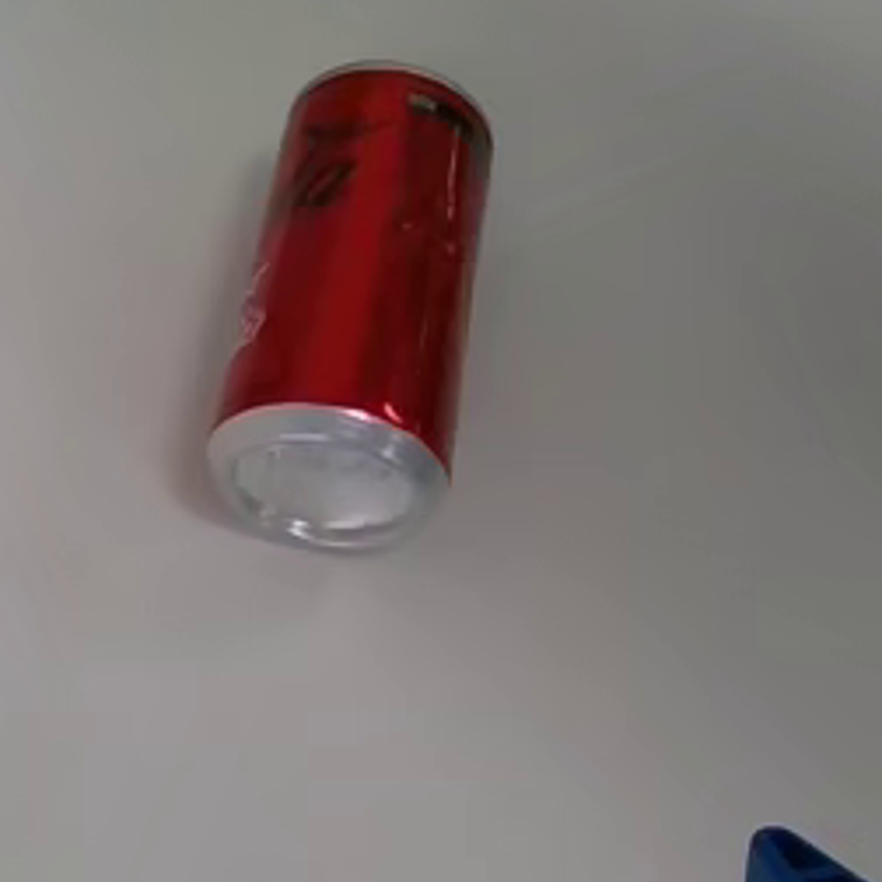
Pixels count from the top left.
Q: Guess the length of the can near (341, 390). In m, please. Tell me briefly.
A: It's 0.111 m long.
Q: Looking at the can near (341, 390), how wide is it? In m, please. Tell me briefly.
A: Approximately 0.047 m.
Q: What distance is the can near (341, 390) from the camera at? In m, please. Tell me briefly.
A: 0.272 m.
